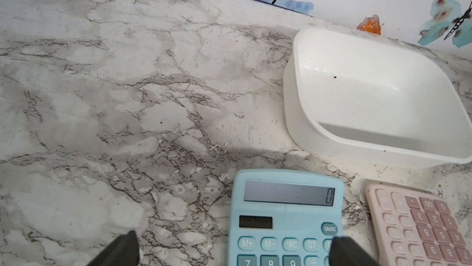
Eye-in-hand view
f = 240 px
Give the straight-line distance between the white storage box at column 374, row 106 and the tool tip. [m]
0.351
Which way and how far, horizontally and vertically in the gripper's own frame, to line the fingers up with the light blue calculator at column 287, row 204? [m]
0.054 to the right, then 0.096 down
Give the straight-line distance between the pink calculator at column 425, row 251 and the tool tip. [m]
0.280
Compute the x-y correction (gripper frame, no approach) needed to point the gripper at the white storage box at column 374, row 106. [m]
0.217 to the right, then 0.069 down
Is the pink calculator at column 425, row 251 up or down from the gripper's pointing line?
down
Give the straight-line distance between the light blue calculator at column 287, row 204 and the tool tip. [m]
0.156
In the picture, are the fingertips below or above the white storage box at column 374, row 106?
below
